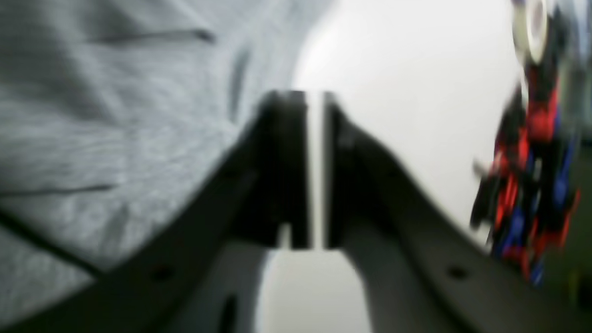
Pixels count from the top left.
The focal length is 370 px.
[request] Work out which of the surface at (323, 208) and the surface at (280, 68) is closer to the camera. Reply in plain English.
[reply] Of the surface at (323, 208) and the surface at (280, 68), the camera is closer to the surface at (323, 208).
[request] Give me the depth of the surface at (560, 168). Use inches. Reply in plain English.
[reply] The surface at (560, 168) is at a depth of 22.5 in.
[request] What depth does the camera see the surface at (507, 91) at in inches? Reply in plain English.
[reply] The surface at (507, 91) appears at a camera distance of 21.3 in.
